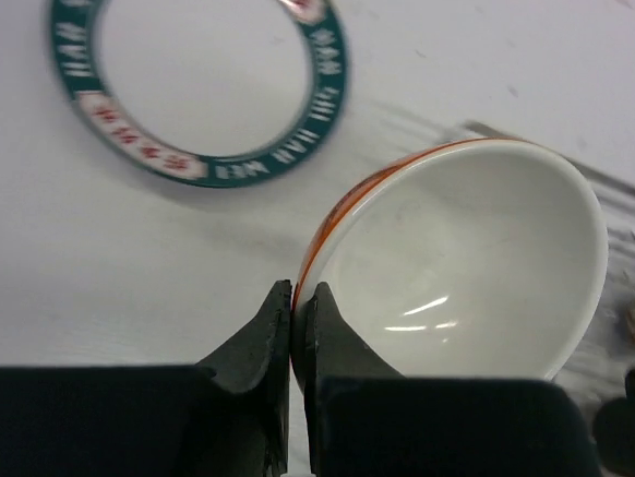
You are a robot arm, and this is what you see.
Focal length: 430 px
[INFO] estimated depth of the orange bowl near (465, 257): 0.18 meters.
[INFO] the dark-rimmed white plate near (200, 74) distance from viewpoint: 0.31 meters.
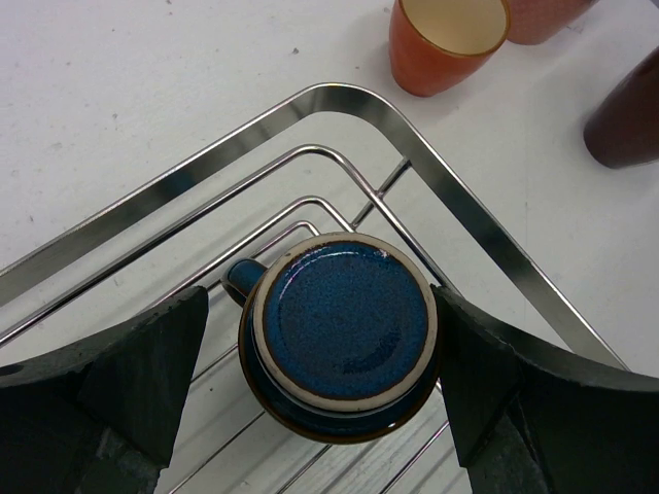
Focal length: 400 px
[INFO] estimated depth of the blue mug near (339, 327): 0.10 meters.
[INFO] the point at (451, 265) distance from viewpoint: 0.23 meters.
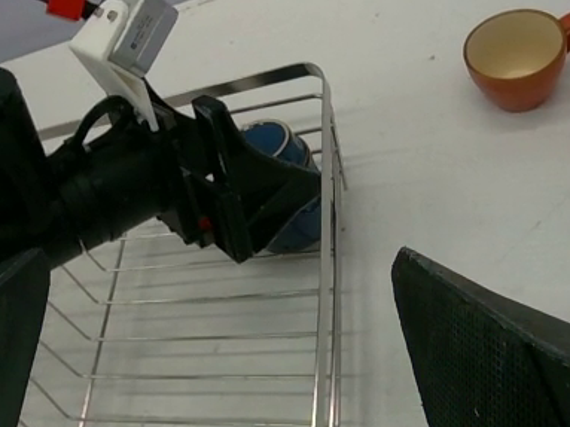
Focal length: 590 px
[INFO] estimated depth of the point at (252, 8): 0.63 meters.
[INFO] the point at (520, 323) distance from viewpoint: 0.10 meters.
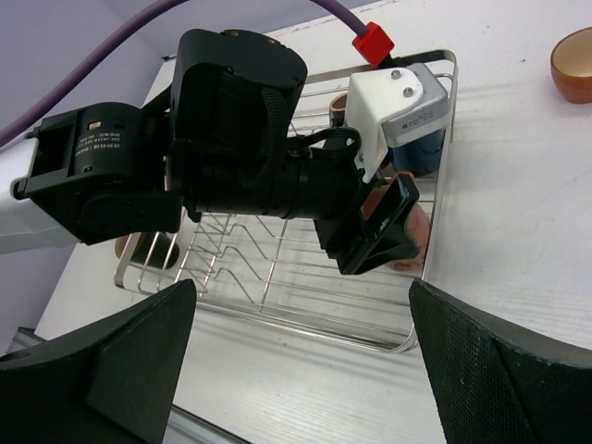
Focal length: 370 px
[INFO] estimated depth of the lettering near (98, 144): 0.20 meters.
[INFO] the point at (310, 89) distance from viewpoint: 0.61 meters.
